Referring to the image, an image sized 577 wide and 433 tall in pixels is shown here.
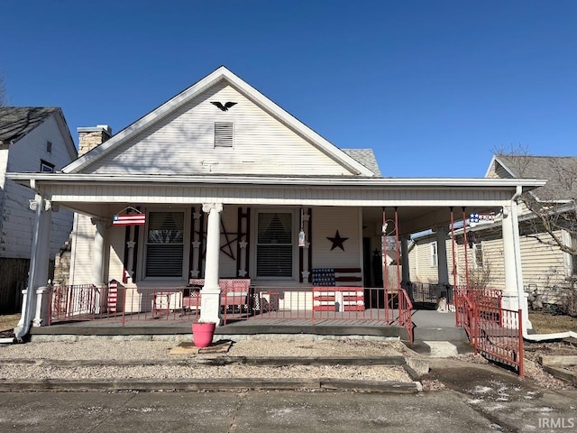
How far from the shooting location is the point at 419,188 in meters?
9.38

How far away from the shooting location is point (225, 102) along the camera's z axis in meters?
12.5

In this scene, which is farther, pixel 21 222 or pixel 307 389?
pixel 21 222

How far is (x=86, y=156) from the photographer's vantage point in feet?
38.1

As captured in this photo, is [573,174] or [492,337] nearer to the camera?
[492,337]

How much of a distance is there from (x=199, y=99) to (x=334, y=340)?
333 inches

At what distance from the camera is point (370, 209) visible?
12094 mm

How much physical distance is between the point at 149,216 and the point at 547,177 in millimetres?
19285

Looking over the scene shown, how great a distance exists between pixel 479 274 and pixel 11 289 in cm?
2173

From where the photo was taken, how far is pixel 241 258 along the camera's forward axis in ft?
37.8

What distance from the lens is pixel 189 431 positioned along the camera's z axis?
14.2 feet

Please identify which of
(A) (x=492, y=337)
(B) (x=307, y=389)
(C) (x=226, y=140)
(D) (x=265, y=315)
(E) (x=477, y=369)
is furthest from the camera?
(C) (x=226, y=140)

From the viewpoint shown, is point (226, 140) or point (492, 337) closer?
point (492, 337)

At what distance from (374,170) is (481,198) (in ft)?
15.8

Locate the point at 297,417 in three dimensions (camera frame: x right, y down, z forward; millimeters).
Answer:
(104, 2440, 4750)

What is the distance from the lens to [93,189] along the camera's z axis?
9.29 metres

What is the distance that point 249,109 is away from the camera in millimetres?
12430

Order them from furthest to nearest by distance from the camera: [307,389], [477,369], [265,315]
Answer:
[265,315] > [477,369] > [307,389]

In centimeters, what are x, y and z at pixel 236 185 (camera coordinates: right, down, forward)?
(-123, -74, 929)

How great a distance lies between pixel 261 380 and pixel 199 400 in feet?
3.15

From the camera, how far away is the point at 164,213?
11867 millimetres

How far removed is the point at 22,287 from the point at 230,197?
12.9 m

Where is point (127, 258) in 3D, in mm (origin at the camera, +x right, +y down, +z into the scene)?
(-4820, 1256, 11695)
